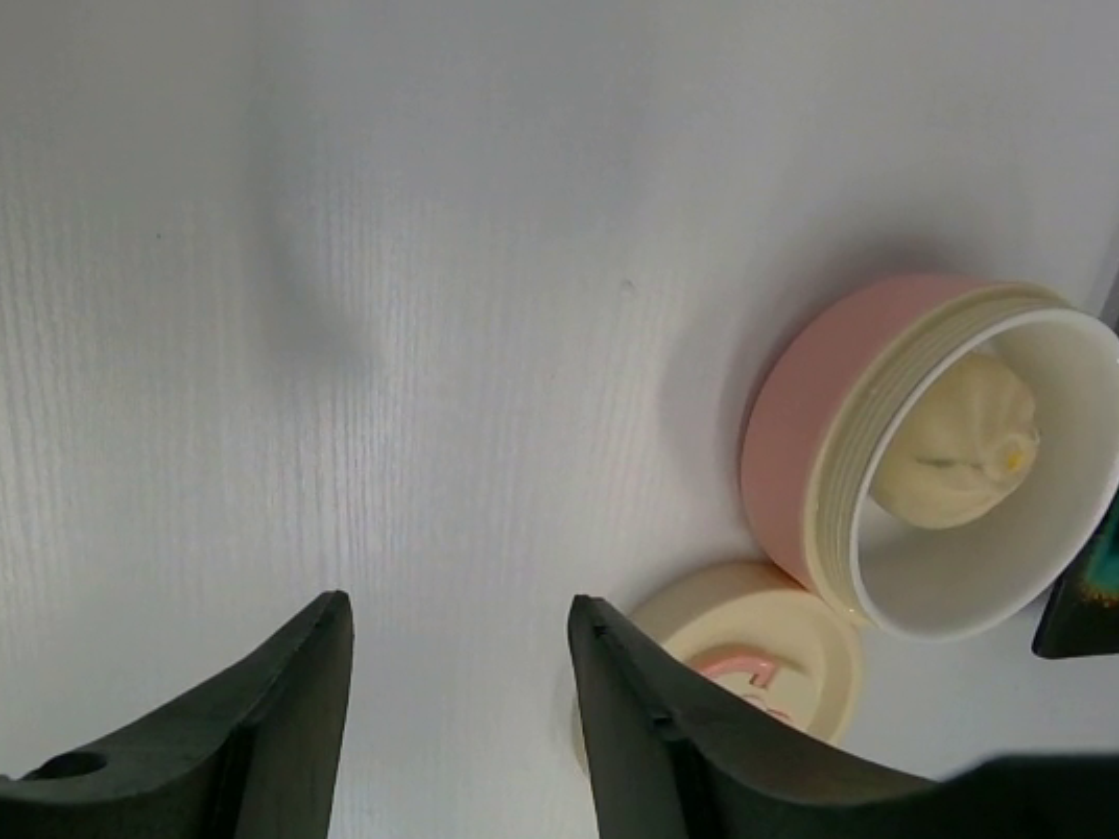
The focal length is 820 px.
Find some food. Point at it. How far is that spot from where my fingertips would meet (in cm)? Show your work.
Where the fingertips would meet: pixel (466, 614), depth ≈ 14.9 cm
Food: pixel (963, 449), depth ≈ 24.9 cm
Forward = object depth - fingertip depth = 24.9 - 14.9 = 10.0 cm
Right of the fingertips ≈ 15.2 cm
Down from the fingertips ≈ -3.7 cm
Total distance = √(forward² + right² + down²) = √(10.0² + 15.2² + (-3.7)²) = 18.6 cm
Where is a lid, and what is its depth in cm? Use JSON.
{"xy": [740, 625], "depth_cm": 29.0}
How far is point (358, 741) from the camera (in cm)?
27.6
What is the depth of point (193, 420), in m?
0.216
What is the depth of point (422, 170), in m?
0.209
